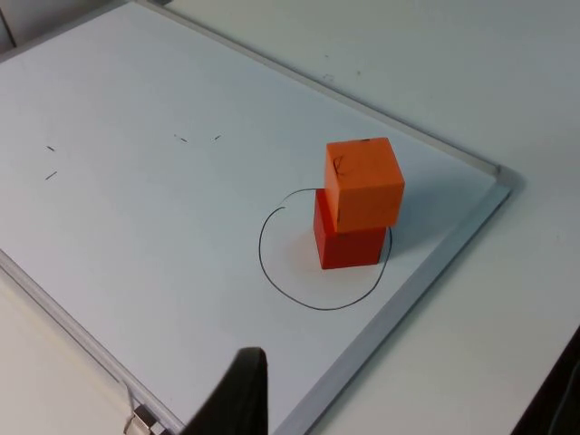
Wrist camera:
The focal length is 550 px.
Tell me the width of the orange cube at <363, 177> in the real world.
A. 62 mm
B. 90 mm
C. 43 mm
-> A
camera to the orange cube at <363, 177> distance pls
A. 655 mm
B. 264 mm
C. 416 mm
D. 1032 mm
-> C
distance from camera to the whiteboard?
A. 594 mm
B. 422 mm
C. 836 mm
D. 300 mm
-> A
